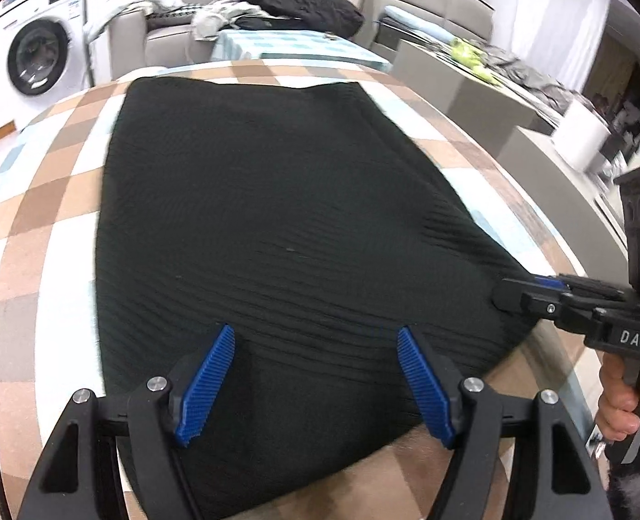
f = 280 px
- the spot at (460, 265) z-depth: 181 mm
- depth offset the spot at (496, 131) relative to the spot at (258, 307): 657 mm
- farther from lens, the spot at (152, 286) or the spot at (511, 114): the spot at (511, 114)
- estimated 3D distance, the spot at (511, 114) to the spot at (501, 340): 1010 mm
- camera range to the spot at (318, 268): 163 mm
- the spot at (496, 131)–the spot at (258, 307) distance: 1056 mm
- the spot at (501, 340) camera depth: 152 mm
